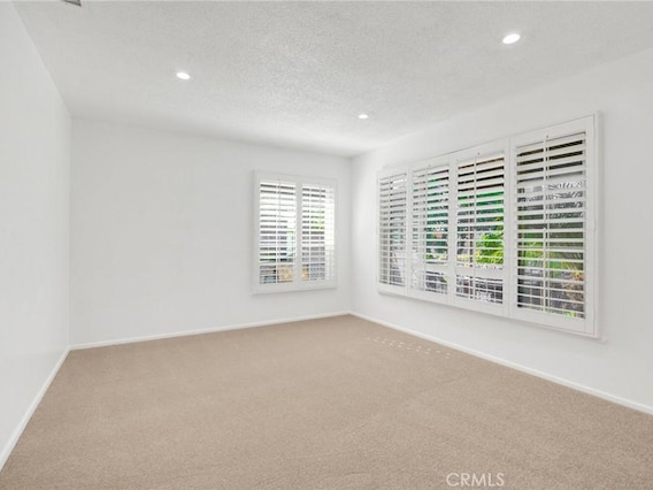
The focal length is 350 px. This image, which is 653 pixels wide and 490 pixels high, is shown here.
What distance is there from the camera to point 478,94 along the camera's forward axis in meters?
3.27

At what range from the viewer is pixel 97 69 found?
280 cm

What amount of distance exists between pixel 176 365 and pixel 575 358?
358 cm

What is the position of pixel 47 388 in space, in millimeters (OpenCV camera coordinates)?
(-2270, 1164, 2806)

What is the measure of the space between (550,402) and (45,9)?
4.31 meters

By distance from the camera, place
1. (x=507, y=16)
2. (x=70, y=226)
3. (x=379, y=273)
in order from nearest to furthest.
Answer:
(x=507, y=16)
(x=70, y=226)
(x=379, y=273)

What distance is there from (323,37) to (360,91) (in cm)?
91

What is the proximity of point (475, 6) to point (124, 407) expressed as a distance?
352cm

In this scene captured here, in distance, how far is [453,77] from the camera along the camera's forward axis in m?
2.94

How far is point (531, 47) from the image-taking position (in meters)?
2.48

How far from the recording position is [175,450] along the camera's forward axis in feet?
6.60

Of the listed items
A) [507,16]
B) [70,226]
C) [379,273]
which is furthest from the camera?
[379,273]

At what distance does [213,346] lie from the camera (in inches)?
156

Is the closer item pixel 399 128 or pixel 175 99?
pixel 175 99

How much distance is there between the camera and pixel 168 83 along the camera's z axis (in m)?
3.02

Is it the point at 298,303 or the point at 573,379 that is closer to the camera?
the point at 573,379

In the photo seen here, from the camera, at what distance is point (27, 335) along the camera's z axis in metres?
2.31

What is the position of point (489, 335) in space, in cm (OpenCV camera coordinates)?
(167, 93, 360)

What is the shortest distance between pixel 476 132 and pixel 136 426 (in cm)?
396

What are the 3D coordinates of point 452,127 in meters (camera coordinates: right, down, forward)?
(1.43, -1.34, 3.96)

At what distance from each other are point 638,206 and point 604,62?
1144 millimetres

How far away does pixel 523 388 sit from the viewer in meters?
2.90
